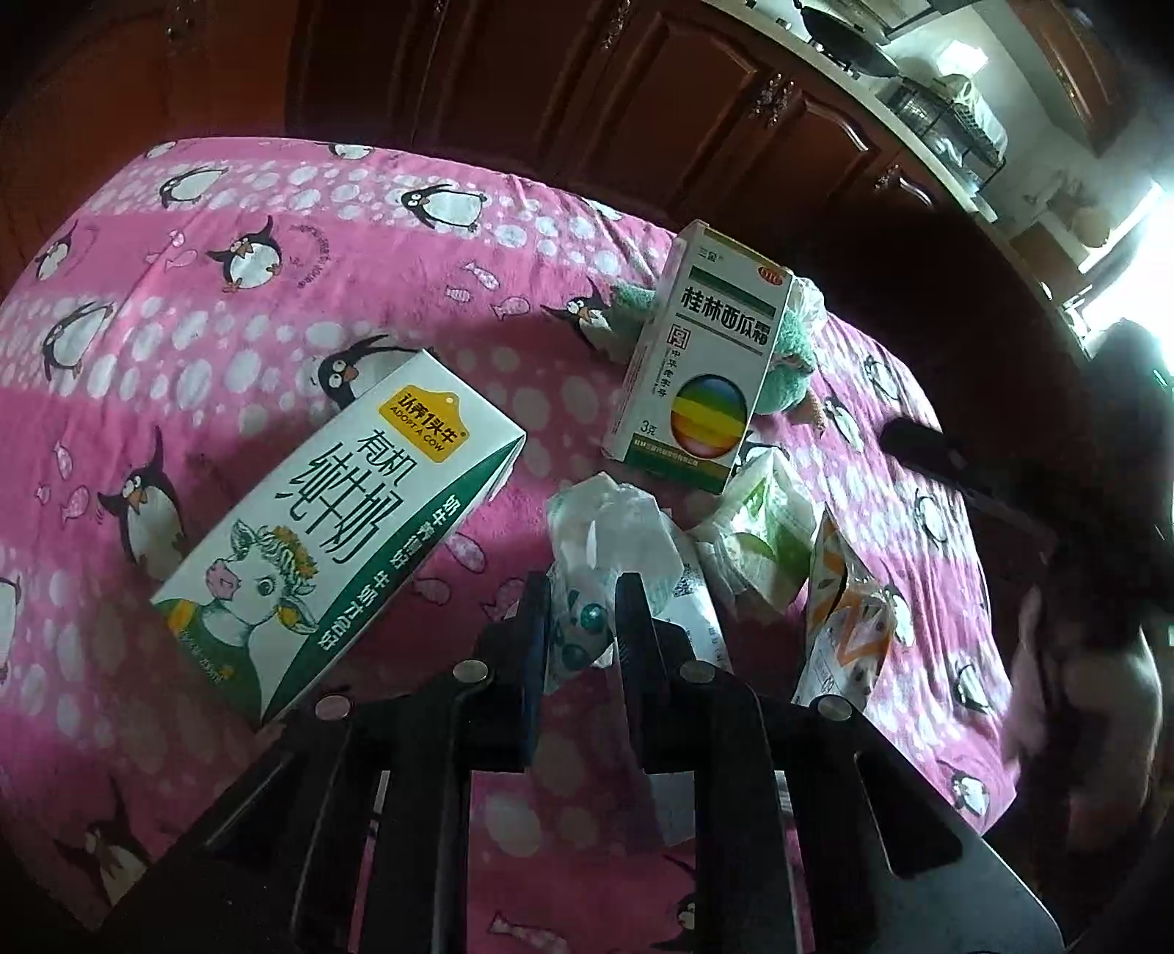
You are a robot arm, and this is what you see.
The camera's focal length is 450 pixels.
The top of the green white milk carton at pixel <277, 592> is 38 mm above the table.
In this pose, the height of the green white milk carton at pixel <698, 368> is 78 mm.
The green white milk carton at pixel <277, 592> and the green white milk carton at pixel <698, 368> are 161 mm apart.
